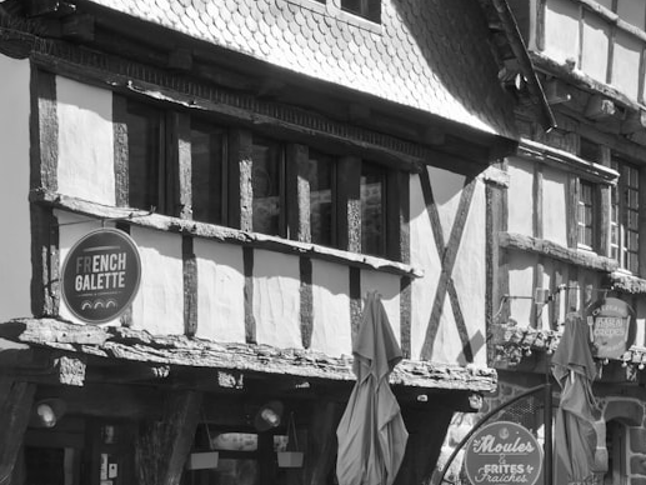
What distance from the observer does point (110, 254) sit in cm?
1025

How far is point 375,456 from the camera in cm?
895

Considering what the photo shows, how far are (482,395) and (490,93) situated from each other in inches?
113

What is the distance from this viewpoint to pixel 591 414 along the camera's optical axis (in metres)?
11.3

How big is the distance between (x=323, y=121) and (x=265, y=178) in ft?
2.37

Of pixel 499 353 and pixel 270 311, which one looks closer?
pixel 270 311

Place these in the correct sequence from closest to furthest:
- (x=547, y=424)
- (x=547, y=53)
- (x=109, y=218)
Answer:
(x=547, y=424) < (x=109, y=218) < (x=547, y=53)

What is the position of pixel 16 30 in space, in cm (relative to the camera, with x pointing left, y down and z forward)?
(206, -143, 1074)

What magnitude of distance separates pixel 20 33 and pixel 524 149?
6313 mm

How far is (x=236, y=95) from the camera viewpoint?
1233 cm

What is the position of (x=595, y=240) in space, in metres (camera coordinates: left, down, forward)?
(-2.99, -0.03, 16.87)

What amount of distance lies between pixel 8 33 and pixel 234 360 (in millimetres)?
2871

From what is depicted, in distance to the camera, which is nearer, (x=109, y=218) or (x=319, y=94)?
(x=109, y=218)

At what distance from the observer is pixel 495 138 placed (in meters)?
14.5

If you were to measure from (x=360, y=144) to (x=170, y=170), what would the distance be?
2.24 meters

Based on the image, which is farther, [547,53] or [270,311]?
[547,53]

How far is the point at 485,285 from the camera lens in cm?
1476

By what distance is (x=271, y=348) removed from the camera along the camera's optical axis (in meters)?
12.0

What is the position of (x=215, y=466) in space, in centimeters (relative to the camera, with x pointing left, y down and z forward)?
(91, 190, 1315)

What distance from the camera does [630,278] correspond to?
16898 mm

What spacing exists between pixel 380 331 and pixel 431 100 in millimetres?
5063

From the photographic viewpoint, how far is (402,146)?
46.1 feet

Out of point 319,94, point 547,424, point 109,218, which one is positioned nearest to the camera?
point 547,424
